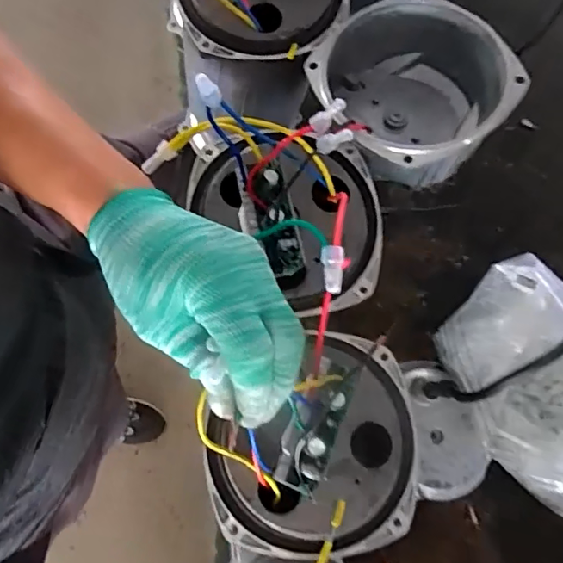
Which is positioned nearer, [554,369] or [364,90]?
[364,90]

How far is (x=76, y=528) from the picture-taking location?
121.0cm

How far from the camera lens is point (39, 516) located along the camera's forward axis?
0.402 m

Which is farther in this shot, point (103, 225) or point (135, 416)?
point (135, 416)

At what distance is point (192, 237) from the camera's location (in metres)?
0.267

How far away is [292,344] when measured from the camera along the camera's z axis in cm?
26.4

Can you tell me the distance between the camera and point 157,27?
67.55 inches

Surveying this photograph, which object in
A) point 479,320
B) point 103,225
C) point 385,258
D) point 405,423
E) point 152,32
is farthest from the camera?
point 152,32

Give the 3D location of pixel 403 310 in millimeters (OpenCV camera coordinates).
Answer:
(138, 33, 614)

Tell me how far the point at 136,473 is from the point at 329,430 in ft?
3.699

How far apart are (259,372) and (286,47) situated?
0.259 m

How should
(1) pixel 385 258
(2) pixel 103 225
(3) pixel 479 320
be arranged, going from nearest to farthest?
(2) pixel 103 225 < (3) pixel 479 320 < (1) pixel 385 258

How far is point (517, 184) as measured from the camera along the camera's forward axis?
0.654 meters

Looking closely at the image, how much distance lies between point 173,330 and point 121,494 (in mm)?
1164

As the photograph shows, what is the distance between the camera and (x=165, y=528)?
1261 millimetres

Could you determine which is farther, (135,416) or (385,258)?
(135,416)

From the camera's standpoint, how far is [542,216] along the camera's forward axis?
2.169 feet

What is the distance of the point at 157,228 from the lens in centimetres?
27.7

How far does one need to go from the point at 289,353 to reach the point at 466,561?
1.408ft

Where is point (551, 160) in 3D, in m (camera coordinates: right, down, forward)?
(0.336, -0.153, 0.685)

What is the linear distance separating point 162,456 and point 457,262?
3.186 ft

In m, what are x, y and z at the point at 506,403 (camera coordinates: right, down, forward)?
(0.211, 0.115, 0.519)

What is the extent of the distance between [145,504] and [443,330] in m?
1.034
